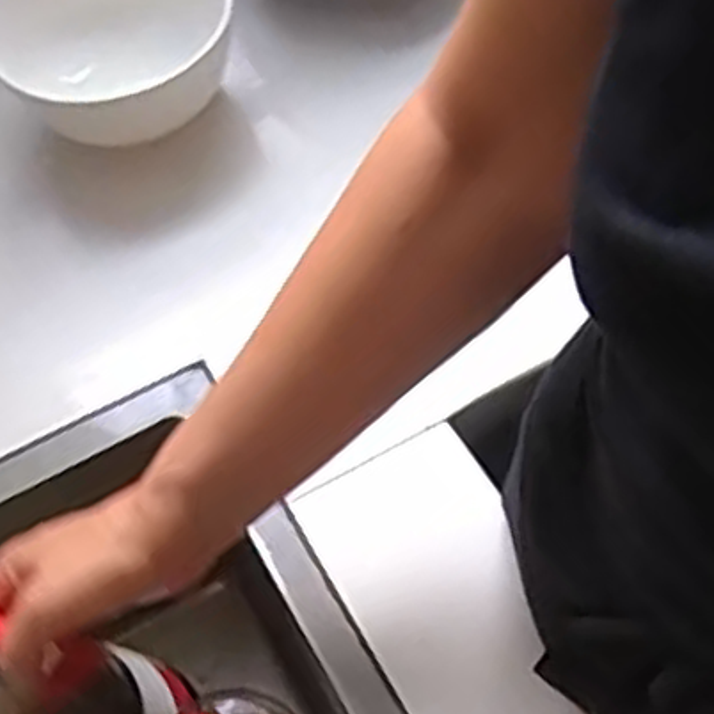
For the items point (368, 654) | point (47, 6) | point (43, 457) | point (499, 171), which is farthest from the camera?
point (47, 6)

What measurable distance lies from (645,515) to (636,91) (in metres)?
0.165

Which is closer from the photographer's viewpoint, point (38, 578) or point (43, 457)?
point (38, 578)

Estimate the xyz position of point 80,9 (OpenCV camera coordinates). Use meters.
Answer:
(-0.169, -0.212, 0.689)

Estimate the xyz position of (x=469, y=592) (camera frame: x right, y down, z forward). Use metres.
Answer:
(0.057, 0.119, 0.546)

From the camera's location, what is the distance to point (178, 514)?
0.456 m

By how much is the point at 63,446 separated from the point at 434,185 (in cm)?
28.9

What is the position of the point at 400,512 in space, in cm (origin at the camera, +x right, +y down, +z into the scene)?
(2.3, 8.2, 57.1)

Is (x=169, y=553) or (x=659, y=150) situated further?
(x=169, y=553)

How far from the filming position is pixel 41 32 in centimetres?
68.2

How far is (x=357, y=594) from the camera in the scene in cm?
54.9

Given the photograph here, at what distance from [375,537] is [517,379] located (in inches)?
4.62

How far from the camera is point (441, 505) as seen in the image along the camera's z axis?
57.1cm

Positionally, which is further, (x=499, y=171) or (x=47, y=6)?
(x=47, y=6)

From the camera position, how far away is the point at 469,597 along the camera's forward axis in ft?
1.786

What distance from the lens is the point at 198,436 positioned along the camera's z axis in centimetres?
45.9

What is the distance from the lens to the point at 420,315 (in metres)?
0.436

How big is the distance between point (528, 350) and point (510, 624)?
0.495 ft

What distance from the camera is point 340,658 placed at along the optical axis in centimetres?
53.1

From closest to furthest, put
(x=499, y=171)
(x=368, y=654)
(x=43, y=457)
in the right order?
(x=499, y=171) → (x=368, y=654) → (x=43, y=457)

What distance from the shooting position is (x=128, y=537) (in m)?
0.455

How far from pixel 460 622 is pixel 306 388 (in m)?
0.168

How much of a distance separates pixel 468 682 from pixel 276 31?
0.504m
